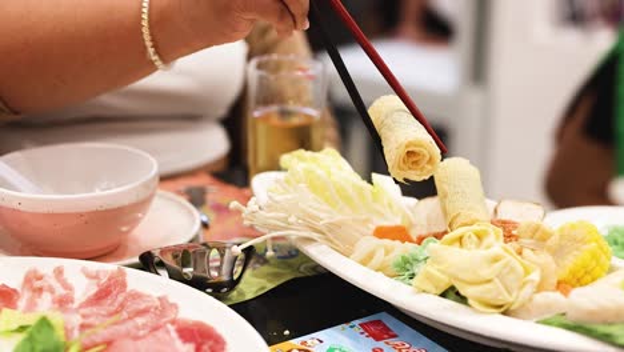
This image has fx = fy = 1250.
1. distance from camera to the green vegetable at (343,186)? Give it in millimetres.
1068mm, roughly.
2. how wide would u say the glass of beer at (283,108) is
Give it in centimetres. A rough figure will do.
Close to 8cm.
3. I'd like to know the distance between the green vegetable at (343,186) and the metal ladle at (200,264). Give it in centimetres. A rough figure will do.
Roughly 14cm.
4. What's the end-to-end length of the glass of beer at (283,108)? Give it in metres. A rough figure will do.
I make the glass of beer at (283,108) about 0.12m.
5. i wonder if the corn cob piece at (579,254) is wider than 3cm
Yes.
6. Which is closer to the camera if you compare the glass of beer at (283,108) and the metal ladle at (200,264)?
Going with the metal ladle.
